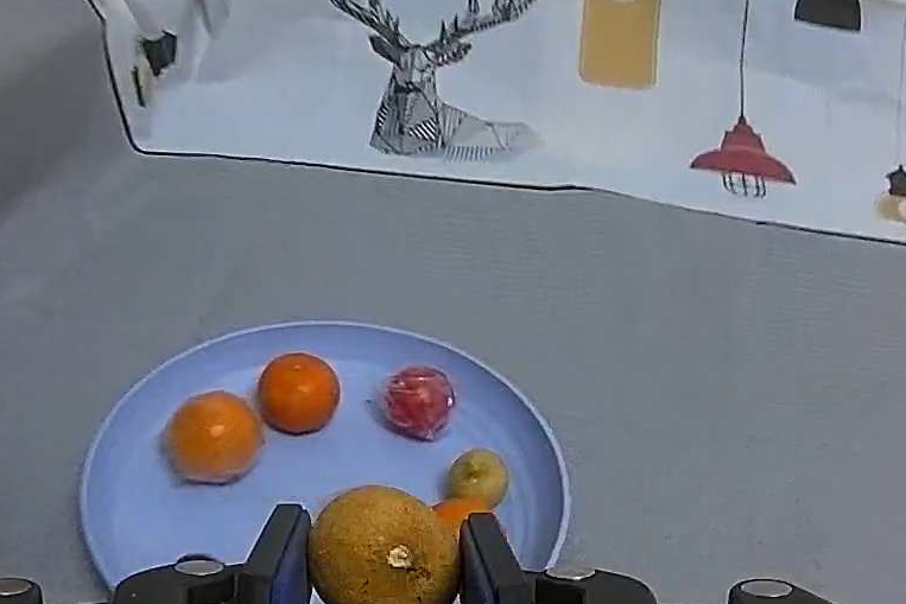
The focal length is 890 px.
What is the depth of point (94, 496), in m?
0.34
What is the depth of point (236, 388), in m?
0.41
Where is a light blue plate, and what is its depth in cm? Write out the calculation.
Location: (141, 515)
Endpoints: (86, 458), (554, 440)
Size in the image = sqrt((554 - 86)**2 + (458 - 440)**2) = 468 px
Actual size ~ 19.8 cm
Depth = focal length * actual size / size in the image = 890 * 19.8 / 468 = 37.7 cm
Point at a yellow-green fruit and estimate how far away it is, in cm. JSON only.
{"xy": [477, 478], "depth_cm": 35.6}
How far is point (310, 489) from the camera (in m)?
0.37
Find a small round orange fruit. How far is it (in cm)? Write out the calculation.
Location: (214, 436)
Endpoints: (165, 436), (263, 436)
Size in the image = 263 - 165 = 98 px
Actual size ~ 4.2 cm
Depth = focal length * actual size / size in the image = 890 * 4.2 / 98 = 38.1 cm
